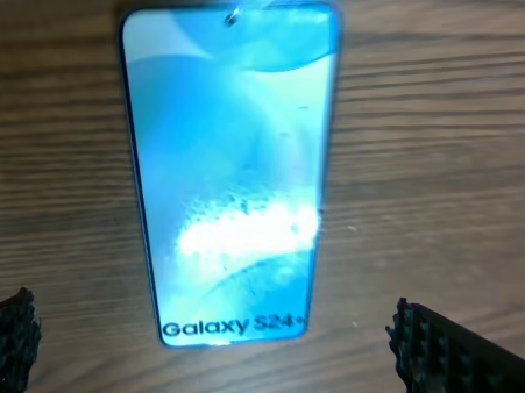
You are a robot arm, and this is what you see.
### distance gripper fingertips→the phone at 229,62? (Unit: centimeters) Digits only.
8.1

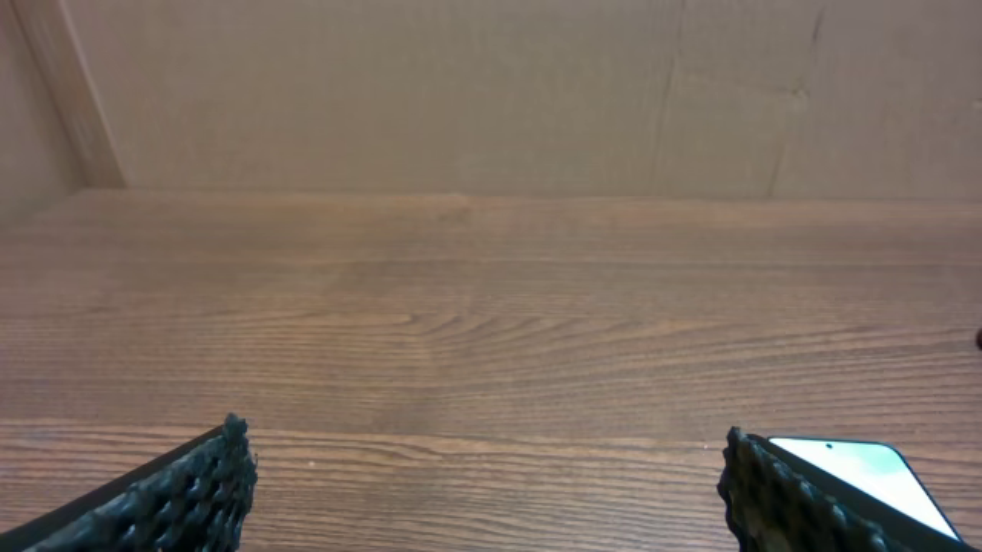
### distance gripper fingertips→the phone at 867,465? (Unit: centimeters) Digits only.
28.4

